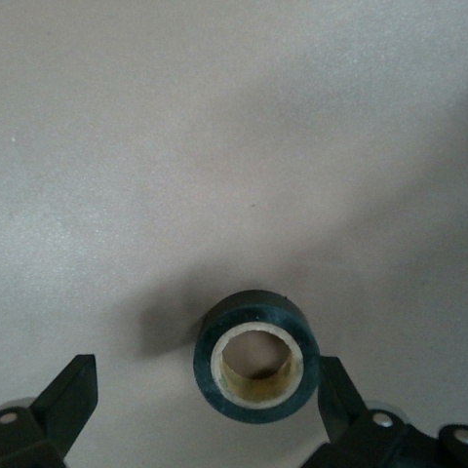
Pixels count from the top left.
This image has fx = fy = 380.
the dark tape roll at (255, 356) gripper-relative location = 2 cm to the right / 1 cm up / 0 cm forward
